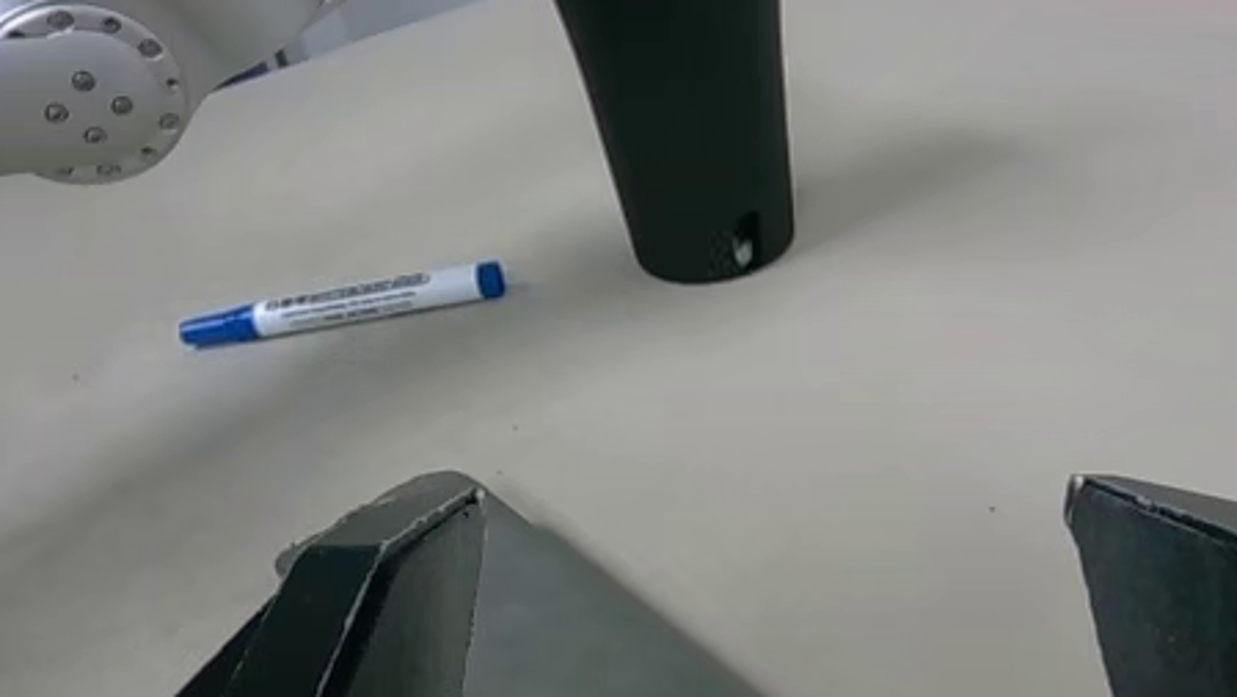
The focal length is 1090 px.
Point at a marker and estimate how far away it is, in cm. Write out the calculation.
Pixel: (458, 285)
Opposite edges: (180, 335), (502, 277)
Apparent size = √((502 − 180)² + (335 − 277)²) = 327 px
True size ≈ 11.7 cm
Depth = focal length × true size ÷ apparent size = 1090 × 11.7 ÷ 327 = 39.0 cm
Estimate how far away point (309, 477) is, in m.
0.30
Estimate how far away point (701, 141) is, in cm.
31.2
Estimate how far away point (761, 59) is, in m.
0.31
